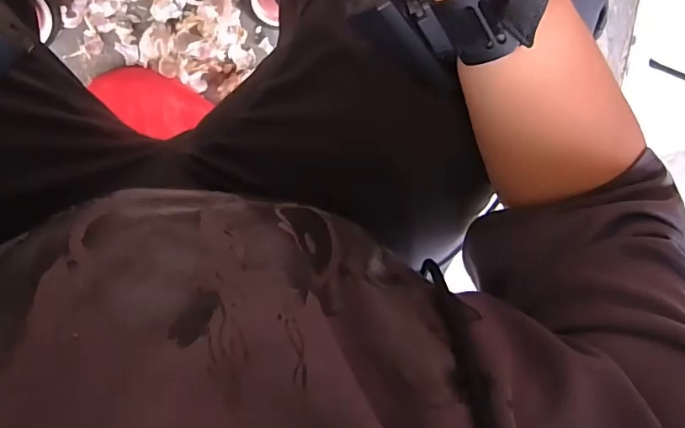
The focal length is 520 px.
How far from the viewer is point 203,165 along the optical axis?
381 mm

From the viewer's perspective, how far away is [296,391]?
0.528 ft

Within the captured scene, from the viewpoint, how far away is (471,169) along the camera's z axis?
13.64 inches

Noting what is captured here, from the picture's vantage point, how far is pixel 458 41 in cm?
23.2

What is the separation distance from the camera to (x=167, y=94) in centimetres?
65.0

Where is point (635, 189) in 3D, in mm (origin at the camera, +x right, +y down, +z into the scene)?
(179, -7, 280)

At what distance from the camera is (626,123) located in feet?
0.896

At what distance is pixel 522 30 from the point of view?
206mm

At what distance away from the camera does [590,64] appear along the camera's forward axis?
246 mm

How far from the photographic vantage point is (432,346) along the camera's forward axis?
203mm

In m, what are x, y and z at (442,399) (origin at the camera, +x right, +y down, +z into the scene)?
(0.038, 0.069, 0.181)
